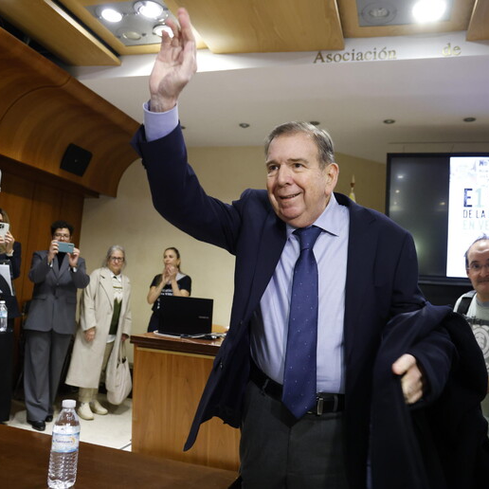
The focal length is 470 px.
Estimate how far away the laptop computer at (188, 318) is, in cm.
298.8
